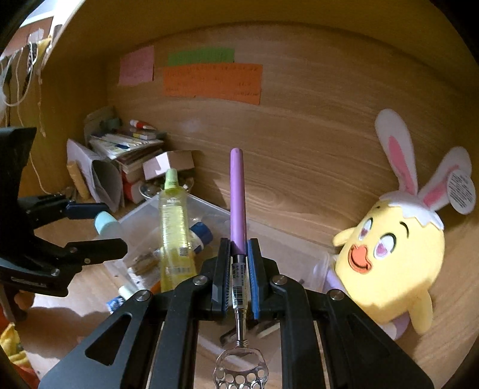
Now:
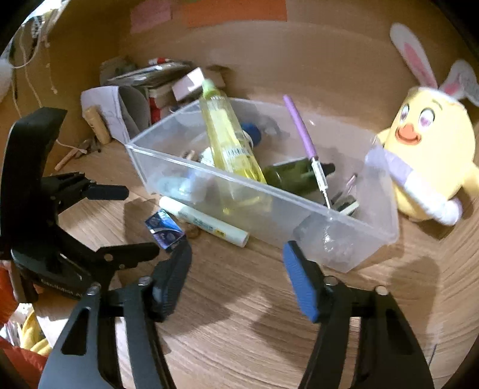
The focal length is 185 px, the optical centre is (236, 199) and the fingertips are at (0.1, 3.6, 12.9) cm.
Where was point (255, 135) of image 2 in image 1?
[206, 237]
